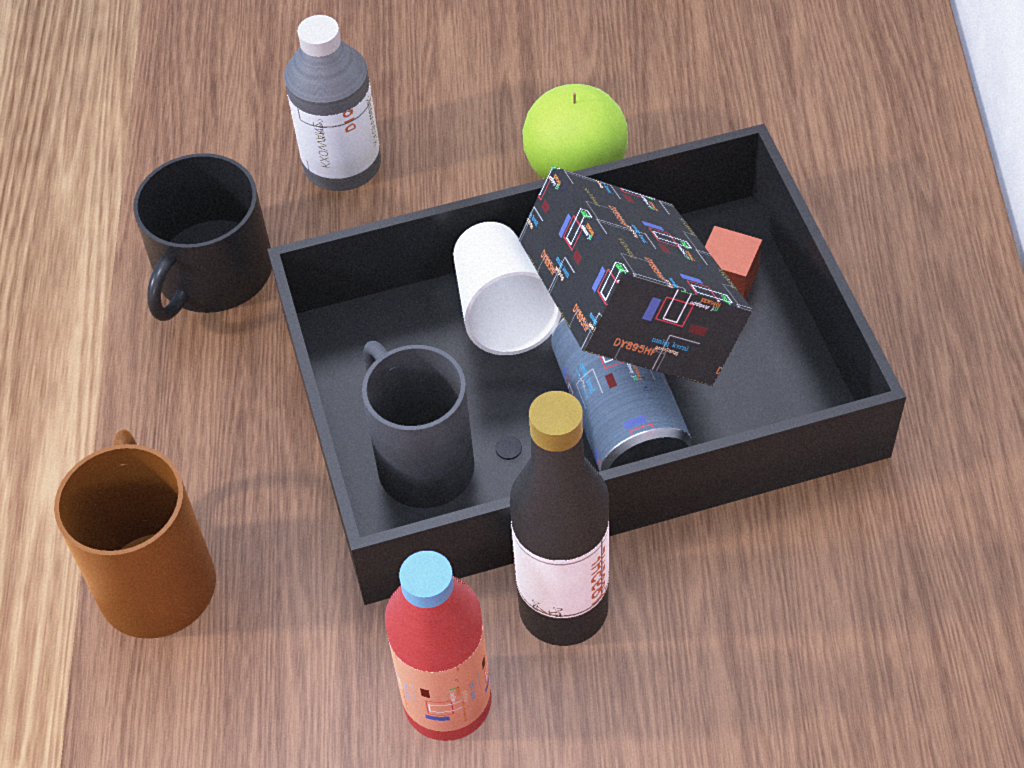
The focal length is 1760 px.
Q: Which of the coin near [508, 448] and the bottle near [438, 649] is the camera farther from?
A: the coin
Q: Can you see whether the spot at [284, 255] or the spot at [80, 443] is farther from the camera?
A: the spot at [80, 443]
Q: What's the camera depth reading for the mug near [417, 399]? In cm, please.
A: 122 cm
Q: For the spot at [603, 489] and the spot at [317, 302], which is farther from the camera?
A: the spot at [317, 302]
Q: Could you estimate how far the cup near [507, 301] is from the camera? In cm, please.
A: 129 cm
